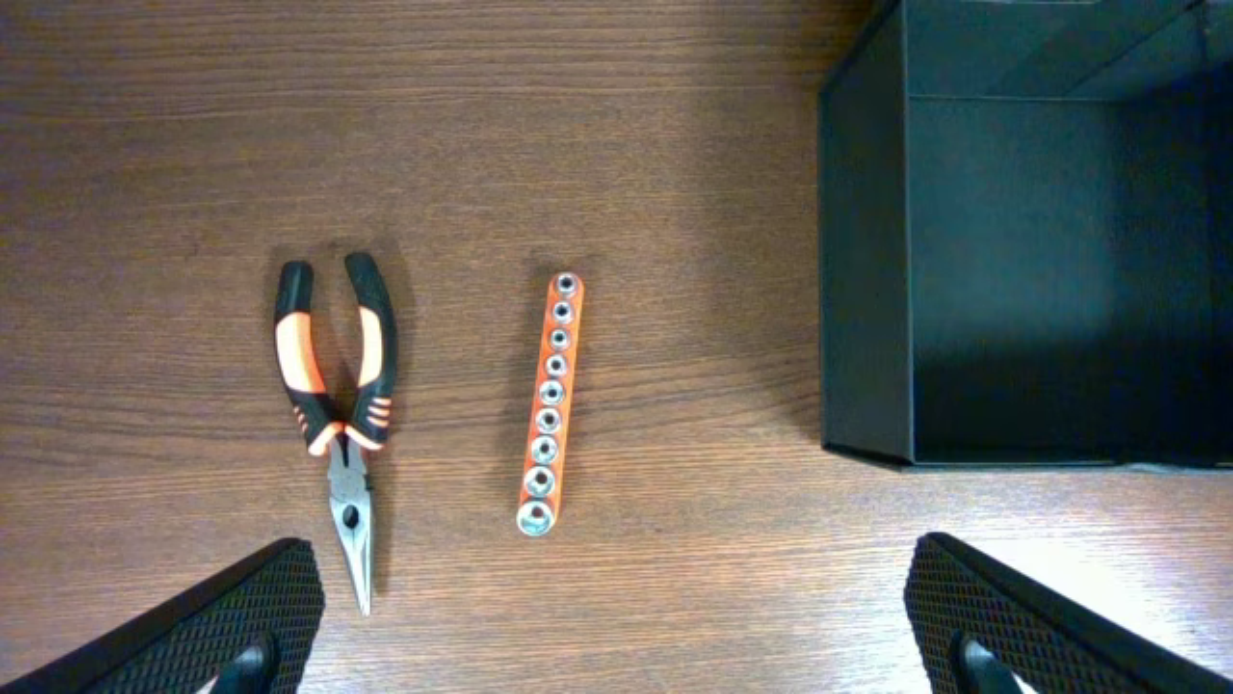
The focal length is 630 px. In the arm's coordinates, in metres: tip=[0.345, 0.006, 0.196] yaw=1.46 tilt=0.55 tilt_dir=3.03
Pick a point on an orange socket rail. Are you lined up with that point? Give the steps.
Orange socket rail: at (563, 315)
Where the gripper would land: (612, 458)
Error right in the image ≈ -0.025 m
Error up in the image ≈ 0.067 m
Image right, in the arm's axes = (cos(yaw), sin(yaw)) = (cos(1.46), sin(1.46)) = (0.111, 0.994)
Image up, in the arm's axes = (-sin(yaw), cos(yaw)) = (-0.994, 0.111)
Move = error right × image right + error up × image up = -0.025 × (0.111, 0.994) + 0.067 × (-0.994, 0.111) = (-0.069, -0.017) m
New position = tip + move = (0.345, 0.006) + (-0.069, -0.017) = (0.276, -0.011) m
Length of the move = √((-0.069)² + (-0.017)²) = 0.071 m
Lined up (within 0.02 m)? 0.071 ≥ 0.02, so no
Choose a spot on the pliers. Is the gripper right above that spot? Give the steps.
Pliers: at (340, 436)
Where the gripper would land: (612, 458)
Error right in the image ≈ -0.125 m
Error up in the image ≈ 0.009 m
Image right, in the arm's axes = (cos(yaw), sin(yaw)) = (cos(1.46), sin(1.46)) = (0.111, 0.994)
Image up, in the arm's axes = (-sin(yaw), cos(yaw)) = (-0.994, 0.111)
Move = error right × image right + error up × image up = -0.125 × (0.111, 0.994) + 0.009 × (-0.994, 0.111) = (-0.023, -0.123) m
New position = tip + move = (0.345, 0.006) + (-0.023, -0.123) = (0.322, -0.117) m
Length of the move = √((-0.023)² + (-0.123)²) = 0.125 m
Lined up (within 0.02 m)? 0.125 ≥ 0.02, so no
